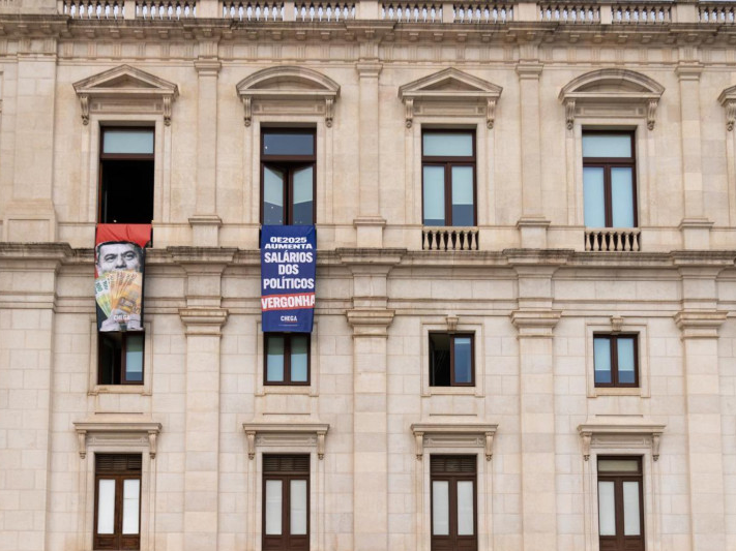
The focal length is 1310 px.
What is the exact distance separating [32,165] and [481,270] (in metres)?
12.2

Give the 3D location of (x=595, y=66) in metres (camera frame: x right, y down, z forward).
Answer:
(6.24, -5.73, 35.81)

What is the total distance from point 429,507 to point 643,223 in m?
9.45

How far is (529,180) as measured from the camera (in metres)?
35.0

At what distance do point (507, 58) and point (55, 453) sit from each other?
1593 centimetres

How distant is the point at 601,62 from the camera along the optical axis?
3583 cm

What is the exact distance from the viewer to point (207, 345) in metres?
33.9

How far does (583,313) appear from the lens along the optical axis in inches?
1354

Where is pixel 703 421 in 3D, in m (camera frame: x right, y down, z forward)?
(8.63, 3.76, 33.56)

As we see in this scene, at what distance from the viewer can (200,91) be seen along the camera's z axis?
1393 inches

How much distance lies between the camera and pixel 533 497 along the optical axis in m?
33.3

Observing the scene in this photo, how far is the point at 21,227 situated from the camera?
34274 mm

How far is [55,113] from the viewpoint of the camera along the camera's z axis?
35260mm

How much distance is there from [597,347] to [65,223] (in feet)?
47.2

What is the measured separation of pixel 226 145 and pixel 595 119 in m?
10.0

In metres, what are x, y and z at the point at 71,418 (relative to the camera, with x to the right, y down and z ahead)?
(-7.57, 3.66, 33.74)

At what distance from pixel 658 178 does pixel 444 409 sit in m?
8.56

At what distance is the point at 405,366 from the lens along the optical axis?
34112 millimetres
